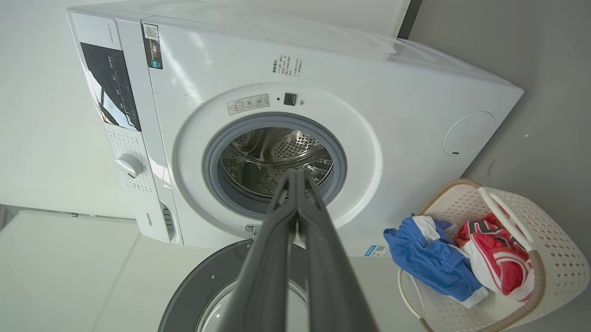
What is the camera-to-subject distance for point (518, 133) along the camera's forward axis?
1.531ft

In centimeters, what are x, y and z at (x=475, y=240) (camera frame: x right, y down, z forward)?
(33.7, 14.1, 41.2)

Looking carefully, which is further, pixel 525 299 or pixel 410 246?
pixel 410 246

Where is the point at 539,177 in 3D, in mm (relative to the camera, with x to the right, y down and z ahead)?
(477, 26, 420)

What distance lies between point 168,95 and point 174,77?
0.04 metres

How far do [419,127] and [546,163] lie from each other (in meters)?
0.24

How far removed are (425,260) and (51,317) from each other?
1376 mm

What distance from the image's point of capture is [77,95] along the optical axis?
35.49 inches

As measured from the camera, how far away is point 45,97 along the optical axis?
89.6 centimetres

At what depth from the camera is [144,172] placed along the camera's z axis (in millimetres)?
526

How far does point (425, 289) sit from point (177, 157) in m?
0.64

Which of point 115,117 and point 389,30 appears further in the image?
point 389,30

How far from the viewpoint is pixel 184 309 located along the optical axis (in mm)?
534

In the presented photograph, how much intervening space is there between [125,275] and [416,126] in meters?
1.31

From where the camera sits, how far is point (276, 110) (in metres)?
0.45

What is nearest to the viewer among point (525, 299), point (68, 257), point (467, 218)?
point (525, 299)

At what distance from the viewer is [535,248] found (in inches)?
11.45

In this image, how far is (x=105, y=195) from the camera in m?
1.21

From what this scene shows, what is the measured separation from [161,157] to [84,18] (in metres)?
0.26

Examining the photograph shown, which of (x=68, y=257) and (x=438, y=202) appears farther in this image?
(x=68, y=257)

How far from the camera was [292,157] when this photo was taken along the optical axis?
3.008ft

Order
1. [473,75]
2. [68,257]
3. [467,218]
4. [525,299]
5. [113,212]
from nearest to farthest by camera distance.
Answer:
[525,299]
[473,75]
[467,218]
[68,257]
[113,212]

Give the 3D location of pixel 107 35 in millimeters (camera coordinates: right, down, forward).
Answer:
(-289, -201, 344)
